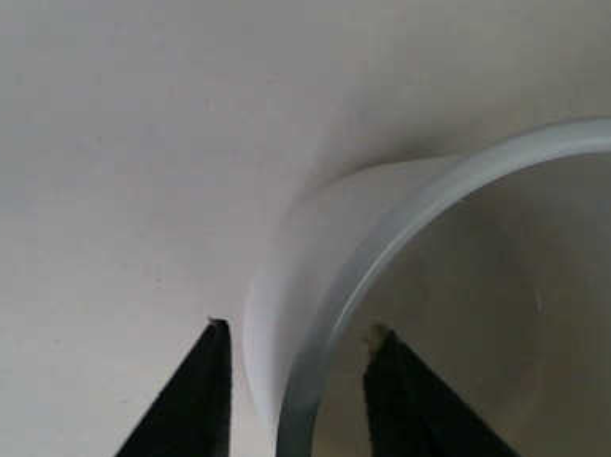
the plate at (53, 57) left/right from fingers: left by 2.3 inches
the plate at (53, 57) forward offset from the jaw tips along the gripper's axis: 3.4 inches
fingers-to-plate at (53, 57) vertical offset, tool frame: up by 0.8 inches
